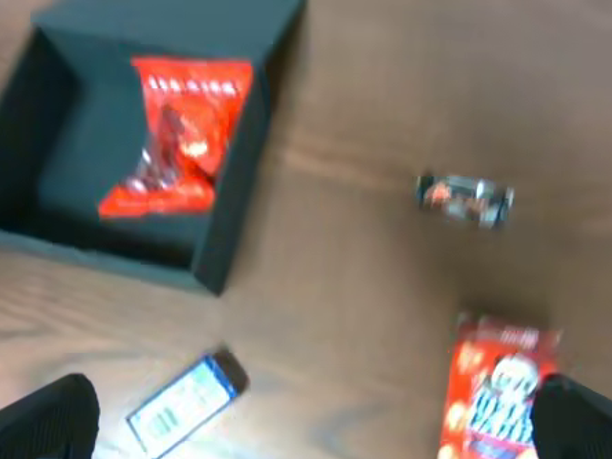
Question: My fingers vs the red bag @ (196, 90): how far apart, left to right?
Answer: left 0.100m

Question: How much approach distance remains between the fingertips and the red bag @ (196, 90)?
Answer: around 0.325m

